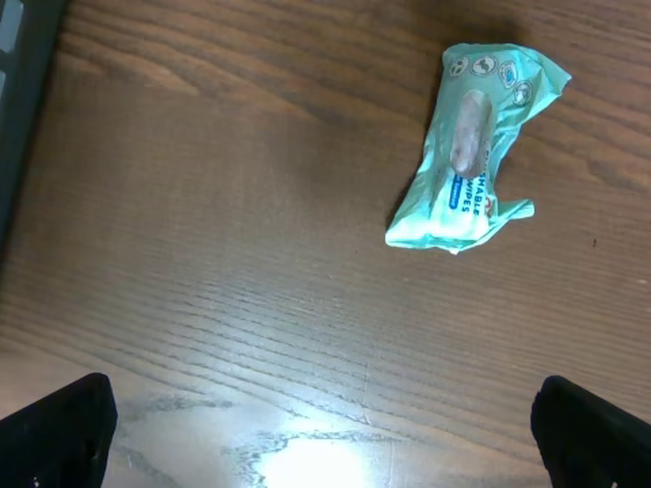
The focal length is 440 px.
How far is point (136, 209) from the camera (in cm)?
27.1
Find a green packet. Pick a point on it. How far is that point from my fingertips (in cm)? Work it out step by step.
Where the fingertips would meet: pixel (315, 401), depth: about 9.5 cm
Green packet: pixel (502, 82), depth: about 22.3 cm
Forward = object depth - fingertip depth = 22.3 - 9.5 = 12.8 cm
Right of the fingertips: about 9.4 cm
Down from the fingertips: about -11.7 cm
Straight-line distance = sqrt(forward^2 + right^2 + down^2) = sqrt(12.8^2 + 9.4^2 + (-11.7)^2) = 19.7 cm
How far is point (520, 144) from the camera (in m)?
0.27
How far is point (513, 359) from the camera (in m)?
0.27
